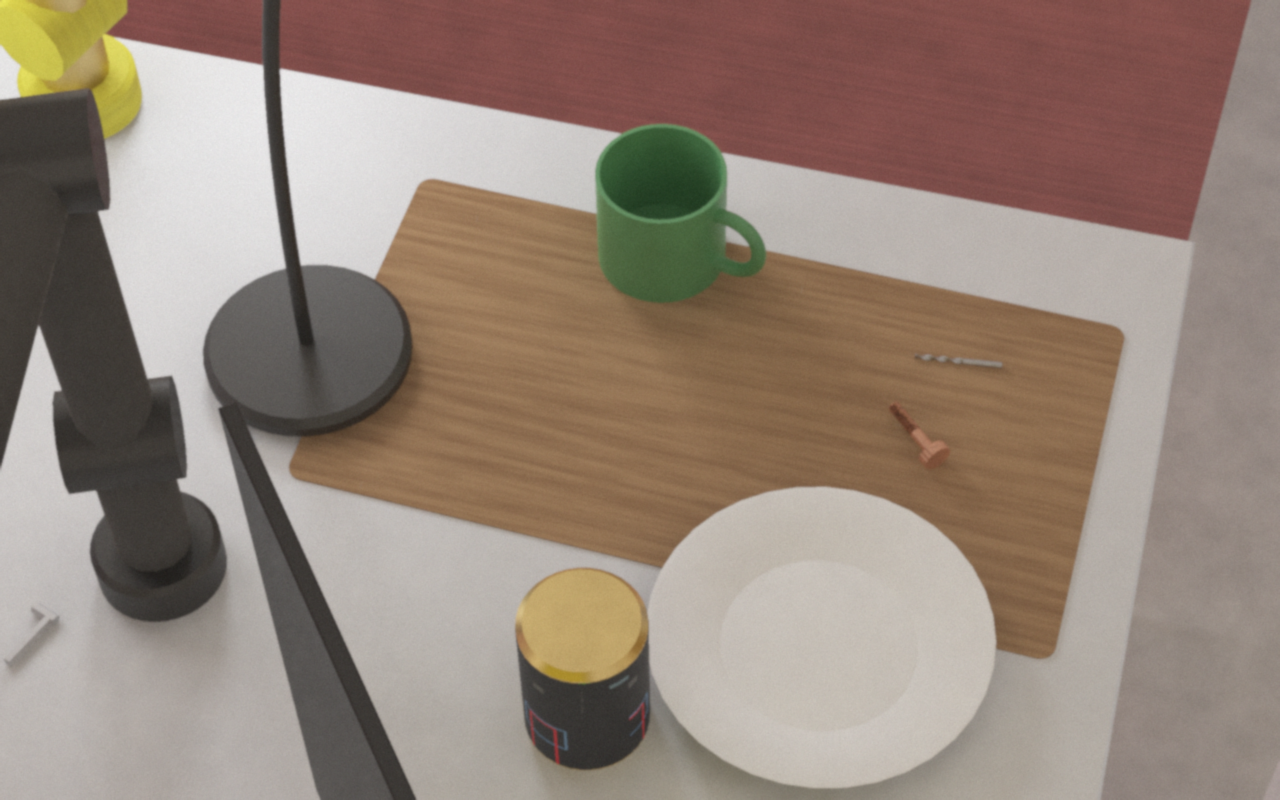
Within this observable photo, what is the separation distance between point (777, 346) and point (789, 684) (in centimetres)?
25.5

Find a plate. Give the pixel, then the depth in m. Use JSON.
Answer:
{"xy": [820, 637], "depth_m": 1.446}

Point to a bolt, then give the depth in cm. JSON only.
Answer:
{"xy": [930, 449], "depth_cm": 151.0}

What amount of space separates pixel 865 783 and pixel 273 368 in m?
0.471

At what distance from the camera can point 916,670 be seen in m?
1.431

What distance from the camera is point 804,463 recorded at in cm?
152.6

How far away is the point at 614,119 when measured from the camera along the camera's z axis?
2048 mm

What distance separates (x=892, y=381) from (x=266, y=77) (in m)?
0.455

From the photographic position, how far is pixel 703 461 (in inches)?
60.15

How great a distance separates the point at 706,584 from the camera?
4.793ft

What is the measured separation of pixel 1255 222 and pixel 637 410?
1.427 meters

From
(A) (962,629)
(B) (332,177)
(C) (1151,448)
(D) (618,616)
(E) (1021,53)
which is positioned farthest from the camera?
(E) (1021,53)

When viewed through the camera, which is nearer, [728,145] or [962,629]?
[962,629]

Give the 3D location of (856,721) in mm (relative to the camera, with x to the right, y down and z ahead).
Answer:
(126, 188, 1412)

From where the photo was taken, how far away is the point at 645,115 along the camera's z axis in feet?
6.672

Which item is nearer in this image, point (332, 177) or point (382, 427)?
point (382, 427)

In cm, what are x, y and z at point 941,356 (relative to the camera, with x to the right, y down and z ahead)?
(19.6, -2.8, 157.2)

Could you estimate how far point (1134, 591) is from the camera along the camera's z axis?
1470 mm

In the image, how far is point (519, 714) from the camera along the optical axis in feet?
4.670
